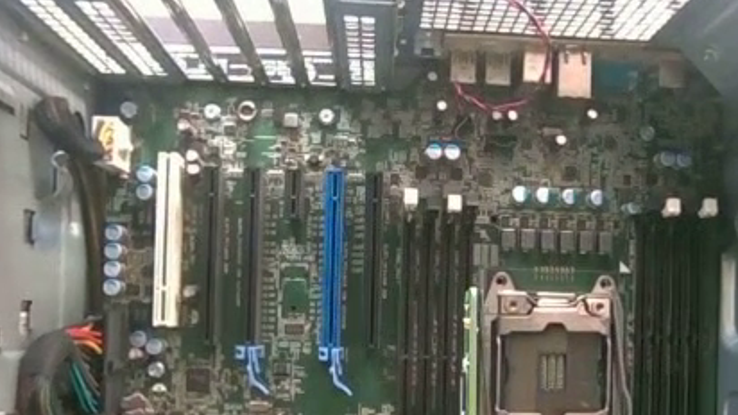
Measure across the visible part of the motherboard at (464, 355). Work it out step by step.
Actual size ≈ 30.2 cm
Edge pixels: (129, 355), (713, 355)
Size in the image = 713 − 129 = 584 px
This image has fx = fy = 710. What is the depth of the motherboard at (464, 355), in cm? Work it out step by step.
Depth = focal length × actual size ÷ size in the image = 710 × 30.2 ÷ 584 = 36.7 cm
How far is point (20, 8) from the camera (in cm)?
26.9
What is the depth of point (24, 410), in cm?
28.3
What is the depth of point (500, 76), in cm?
35.6
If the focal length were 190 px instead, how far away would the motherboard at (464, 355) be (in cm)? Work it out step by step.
Depth = focal length × actual size ÷ size in the image = 190 × 30.2 ÷ 584 = 9.8 cm
